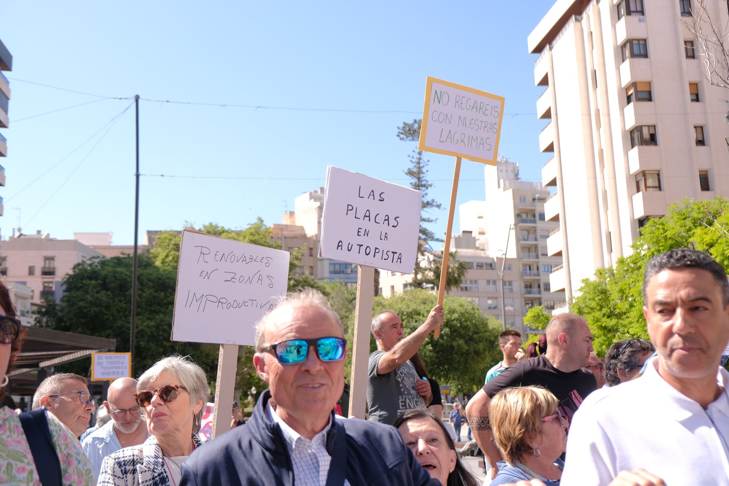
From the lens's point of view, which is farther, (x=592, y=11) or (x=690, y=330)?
(x=592, y=11)

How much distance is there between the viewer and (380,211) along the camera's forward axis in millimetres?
6075

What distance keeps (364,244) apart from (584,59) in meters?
39.5

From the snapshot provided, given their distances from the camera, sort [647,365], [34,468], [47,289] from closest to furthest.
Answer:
[34,468], [647,365], [47,289]

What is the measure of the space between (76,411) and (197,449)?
11.8ft

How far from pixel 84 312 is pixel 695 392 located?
39629mm

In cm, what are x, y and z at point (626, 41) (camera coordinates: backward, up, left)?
(-3896, 1024, -1330)

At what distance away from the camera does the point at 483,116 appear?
752cm

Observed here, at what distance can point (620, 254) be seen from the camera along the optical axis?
38.9m

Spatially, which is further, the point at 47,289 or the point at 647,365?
the point at 47,289

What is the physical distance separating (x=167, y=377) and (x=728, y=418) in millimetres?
2850

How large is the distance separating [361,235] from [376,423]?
10.8 ft

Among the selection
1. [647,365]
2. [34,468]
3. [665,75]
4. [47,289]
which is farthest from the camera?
[47,289]

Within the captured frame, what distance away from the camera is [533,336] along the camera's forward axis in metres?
29.3

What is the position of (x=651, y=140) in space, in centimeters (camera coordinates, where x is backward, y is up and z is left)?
(-3870, 516, -1448)

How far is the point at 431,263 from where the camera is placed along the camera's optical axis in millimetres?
52624

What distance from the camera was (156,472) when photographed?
11.8ft

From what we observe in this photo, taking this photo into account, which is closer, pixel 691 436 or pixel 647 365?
pixel 691 436

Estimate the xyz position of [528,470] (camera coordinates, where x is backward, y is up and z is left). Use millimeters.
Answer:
(-3719, -1101, -795)

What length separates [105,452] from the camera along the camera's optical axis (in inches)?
216

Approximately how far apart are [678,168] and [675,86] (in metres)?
4.30

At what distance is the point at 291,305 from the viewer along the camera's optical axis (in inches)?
105

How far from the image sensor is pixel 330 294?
54869mm
